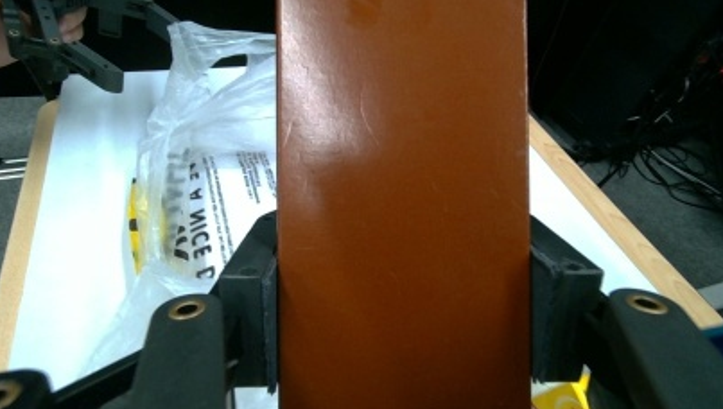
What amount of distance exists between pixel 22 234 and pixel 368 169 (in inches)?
14.68

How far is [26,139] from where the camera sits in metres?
1.26

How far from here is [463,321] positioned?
7.7cm

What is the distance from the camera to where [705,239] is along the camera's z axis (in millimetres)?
1370

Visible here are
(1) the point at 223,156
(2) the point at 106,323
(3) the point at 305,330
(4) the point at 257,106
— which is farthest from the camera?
(1) the point at 223,156

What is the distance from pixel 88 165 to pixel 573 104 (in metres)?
1.64

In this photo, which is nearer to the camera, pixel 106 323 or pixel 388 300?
pixel 388 300

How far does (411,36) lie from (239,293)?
0.06 m

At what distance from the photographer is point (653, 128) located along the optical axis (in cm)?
155.2

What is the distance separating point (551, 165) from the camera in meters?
0.47

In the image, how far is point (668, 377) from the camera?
0.159 feet

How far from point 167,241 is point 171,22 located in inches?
8.62

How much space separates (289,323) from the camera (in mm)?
76

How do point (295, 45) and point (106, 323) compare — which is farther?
point (106, 323)

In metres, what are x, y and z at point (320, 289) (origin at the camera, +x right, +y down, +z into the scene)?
(-0.008, 0.017, 0.076)

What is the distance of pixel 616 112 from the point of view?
56.30 inches

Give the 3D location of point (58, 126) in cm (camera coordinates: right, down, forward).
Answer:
(-30.6, -7.9, 38.8)

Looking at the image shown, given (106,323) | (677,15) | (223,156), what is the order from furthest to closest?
(677,15), (223,156), (106,323)

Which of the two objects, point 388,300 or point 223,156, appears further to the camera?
point 223,156

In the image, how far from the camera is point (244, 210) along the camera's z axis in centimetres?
35.1

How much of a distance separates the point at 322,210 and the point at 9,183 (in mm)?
1502

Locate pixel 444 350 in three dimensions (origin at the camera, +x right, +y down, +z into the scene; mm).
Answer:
(16, 29, 77)

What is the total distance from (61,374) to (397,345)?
27.8 cm
